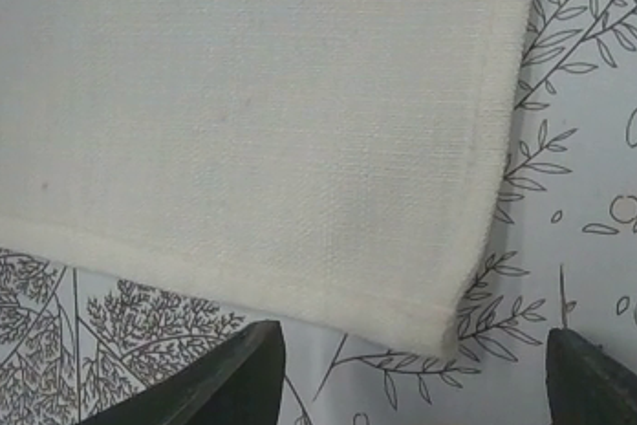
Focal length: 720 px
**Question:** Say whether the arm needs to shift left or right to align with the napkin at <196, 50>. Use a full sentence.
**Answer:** The napkin at <196, 50> lies to the gripper's left.

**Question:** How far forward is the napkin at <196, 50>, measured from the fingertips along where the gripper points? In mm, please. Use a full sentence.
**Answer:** Along where the gripper points, the separation between its tips and the napkin at <196, 50> is 67 mm.

